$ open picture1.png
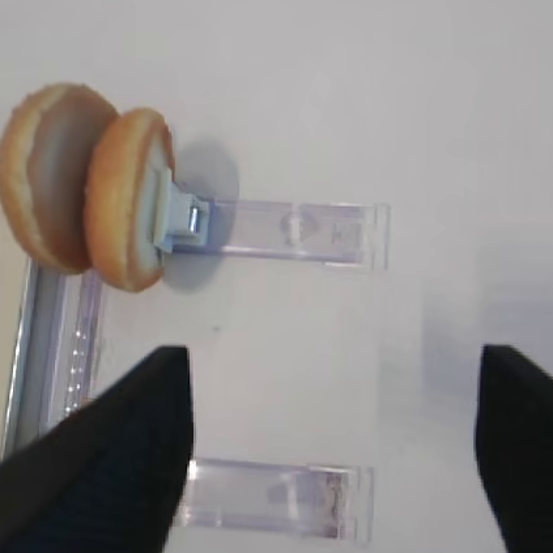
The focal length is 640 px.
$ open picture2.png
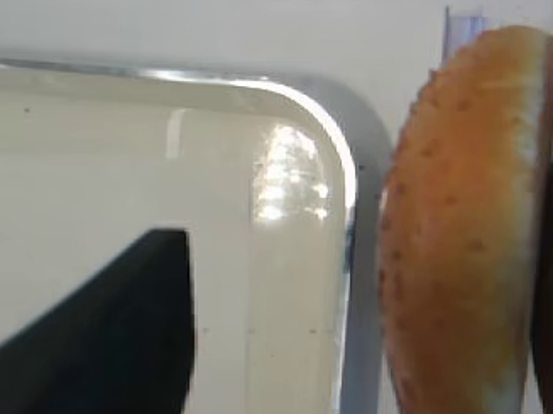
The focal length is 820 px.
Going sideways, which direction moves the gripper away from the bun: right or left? left
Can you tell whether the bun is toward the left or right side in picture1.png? left
